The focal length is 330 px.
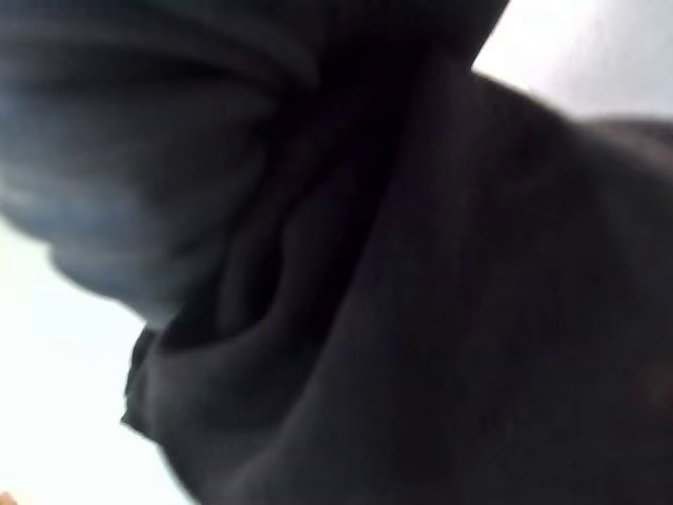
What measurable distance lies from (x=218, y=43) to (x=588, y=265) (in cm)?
7.0

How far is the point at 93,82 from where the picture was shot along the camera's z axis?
0.168 feet

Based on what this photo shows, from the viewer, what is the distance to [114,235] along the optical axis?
0.219 ft

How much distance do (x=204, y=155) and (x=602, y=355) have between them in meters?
0.075

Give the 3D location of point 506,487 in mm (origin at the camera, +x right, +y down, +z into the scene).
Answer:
(28, 33, 51)

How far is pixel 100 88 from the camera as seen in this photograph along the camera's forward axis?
0.170 feet

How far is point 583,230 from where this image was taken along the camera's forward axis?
0.056 m

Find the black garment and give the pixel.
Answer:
(400, 317)

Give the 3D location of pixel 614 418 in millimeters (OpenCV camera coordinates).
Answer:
(45, 23, 50)

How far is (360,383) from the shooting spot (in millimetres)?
54

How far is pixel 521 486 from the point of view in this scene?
5.0 cm

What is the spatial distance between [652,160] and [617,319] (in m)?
0.033

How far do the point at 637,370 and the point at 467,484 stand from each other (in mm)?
29

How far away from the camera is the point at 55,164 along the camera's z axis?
2.26 inches

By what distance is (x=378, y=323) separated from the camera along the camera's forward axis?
0.056 m
